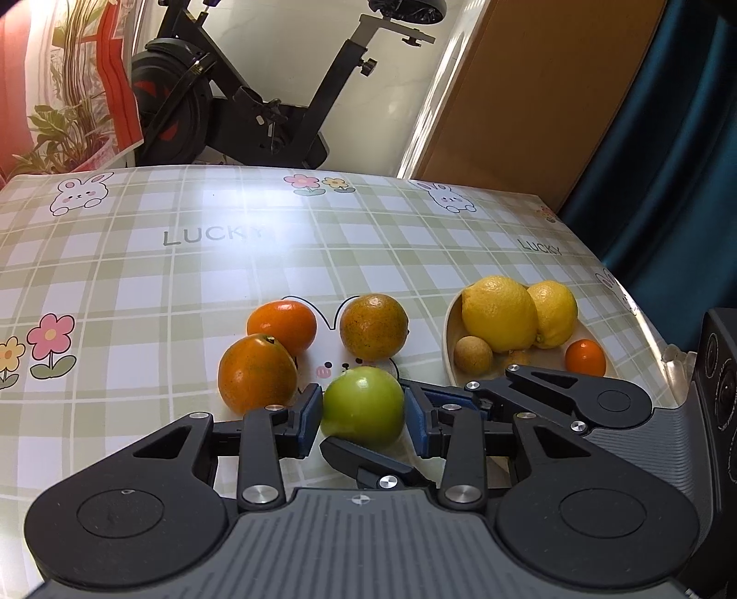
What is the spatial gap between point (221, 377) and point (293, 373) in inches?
1.44

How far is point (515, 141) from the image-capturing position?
21.52 inches

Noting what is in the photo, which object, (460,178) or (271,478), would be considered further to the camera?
(460,178)

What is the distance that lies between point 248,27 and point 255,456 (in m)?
1.358

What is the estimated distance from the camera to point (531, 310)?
0.231 metres

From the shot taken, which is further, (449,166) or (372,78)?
(372,78)

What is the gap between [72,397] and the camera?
0.144 meters

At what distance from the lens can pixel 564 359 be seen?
0.908 ft

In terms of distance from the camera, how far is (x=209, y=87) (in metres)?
0.794

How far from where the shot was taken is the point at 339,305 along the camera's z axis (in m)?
0.254

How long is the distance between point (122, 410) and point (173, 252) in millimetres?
136

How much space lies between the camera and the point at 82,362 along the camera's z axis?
0.523ft

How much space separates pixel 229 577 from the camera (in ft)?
0.127

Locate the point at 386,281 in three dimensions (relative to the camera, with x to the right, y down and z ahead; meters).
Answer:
(0.021, -0.025, 0.287)

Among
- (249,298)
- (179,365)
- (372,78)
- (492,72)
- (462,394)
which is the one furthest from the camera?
(372,78)

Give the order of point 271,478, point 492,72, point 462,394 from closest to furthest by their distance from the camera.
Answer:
point 271,478
point 462,394
point 492,72

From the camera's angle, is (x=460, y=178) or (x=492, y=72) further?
(x=460, y=178)

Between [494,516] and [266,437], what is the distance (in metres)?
0.060

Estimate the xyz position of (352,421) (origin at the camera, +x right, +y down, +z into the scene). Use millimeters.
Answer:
(-4, 46, 139)

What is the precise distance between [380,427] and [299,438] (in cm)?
4.7

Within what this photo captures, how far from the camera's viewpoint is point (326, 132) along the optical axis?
1.130 m

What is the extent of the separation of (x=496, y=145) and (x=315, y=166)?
600 mm

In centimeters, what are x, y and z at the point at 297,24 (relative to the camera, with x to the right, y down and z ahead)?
(-22.1, -98.4, 85.8)
